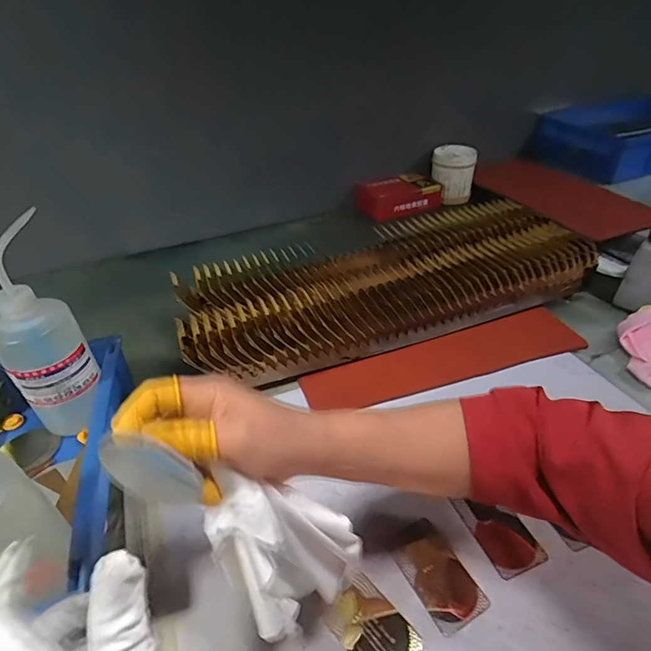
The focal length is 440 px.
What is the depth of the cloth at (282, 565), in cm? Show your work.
Edges: (211, 470), (296, 622)
True span: about 11.4 cm
Span in pixels = sqrt((296 - 211)^2 + (622 - 470)^2) = 174 px
Depth = focal length * true span / span in pixels = 440 * 11.4 / 174 = 28.8 cm
